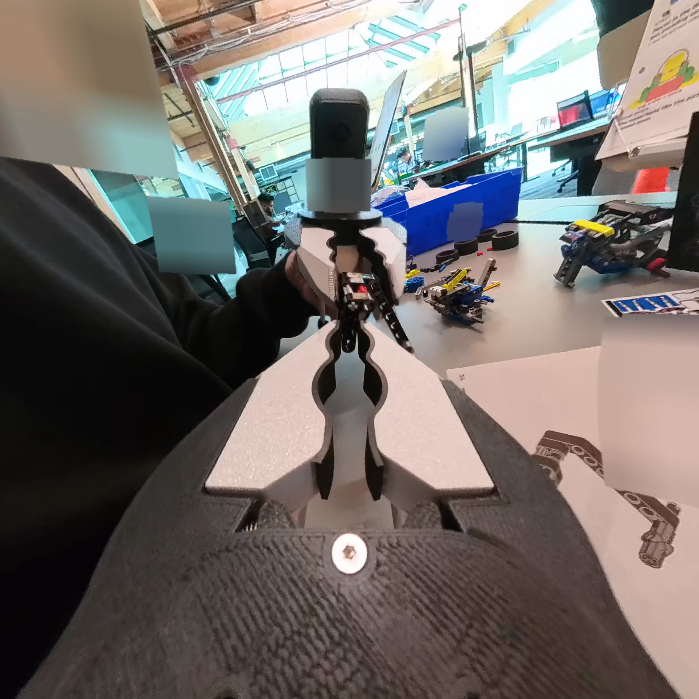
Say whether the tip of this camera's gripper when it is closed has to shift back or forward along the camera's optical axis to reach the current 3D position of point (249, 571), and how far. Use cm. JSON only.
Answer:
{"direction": "back", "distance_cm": 10.5}

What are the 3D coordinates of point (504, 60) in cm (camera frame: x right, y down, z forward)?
(260.7, -486.8, 494.8)

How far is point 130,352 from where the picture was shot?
212 mm

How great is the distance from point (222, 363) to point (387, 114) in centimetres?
146.7

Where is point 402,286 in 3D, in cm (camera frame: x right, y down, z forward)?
(3.1, -3.7, 17.3)

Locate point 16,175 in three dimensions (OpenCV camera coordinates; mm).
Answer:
(-236, -123, 208)

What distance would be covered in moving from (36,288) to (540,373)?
0.281 meters

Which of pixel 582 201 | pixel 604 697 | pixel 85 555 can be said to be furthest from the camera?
pixel 582 201

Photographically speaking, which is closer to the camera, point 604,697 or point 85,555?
point 604,697

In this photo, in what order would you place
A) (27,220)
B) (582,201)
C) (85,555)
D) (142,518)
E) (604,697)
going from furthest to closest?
(582,201) → (27,220) → (85,555) → (142,518) → (604,697)

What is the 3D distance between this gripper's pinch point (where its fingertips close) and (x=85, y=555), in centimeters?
18.6

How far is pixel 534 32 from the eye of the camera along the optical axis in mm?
4622

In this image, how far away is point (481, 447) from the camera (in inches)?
2.85

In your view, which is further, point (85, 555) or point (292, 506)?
point (85, 555)

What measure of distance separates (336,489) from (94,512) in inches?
5.51

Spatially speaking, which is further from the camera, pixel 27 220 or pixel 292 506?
pixel 27 220

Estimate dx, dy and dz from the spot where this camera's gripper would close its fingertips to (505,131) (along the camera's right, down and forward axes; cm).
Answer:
(253.7, -352.1, 460.6)

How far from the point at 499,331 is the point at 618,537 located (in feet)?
0.750

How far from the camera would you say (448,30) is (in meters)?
4.721

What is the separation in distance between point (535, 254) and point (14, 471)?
1.945 feet

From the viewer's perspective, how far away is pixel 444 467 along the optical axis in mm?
68

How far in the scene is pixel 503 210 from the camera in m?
0.671

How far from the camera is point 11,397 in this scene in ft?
0.500

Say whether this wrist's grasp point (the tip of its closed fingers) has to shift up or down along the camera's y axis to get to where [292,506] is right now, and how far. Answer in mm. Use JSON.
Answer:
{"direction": "down", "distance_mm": 53}

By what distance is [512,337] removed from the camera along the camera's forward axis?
0.294 meters

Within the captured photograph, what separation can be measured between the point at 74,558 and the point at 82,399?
85mm

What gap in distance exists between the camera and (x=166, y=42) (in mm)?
3669
